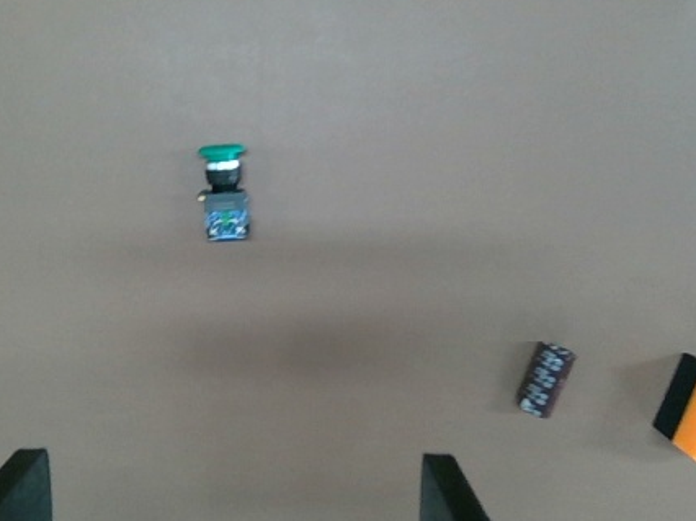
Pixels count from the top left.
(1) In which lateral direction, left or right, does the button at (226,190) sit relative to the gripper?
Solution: left
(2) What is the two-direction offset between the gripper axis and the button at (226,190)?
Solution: 3.3 centimeters to the left, 5.8 centimeters up
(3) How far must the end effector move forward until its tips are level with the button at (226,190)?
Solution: ~37.2 centimeters
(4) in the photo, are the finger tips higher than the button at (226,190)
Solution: no
